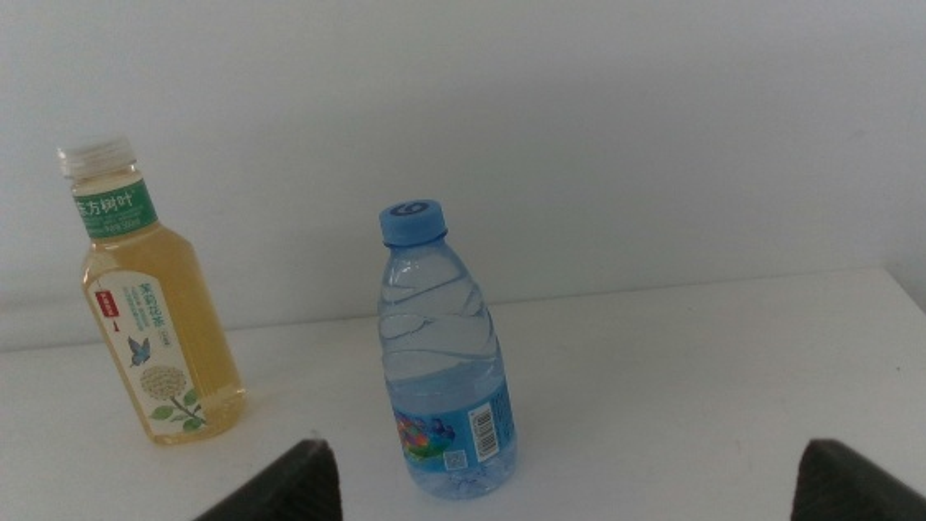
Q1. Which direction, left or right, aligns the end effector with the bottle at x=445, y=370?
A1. Easy: left.

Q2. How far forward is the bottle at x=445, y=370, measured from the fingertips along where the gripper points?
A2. About 246 millimetres along the axis.

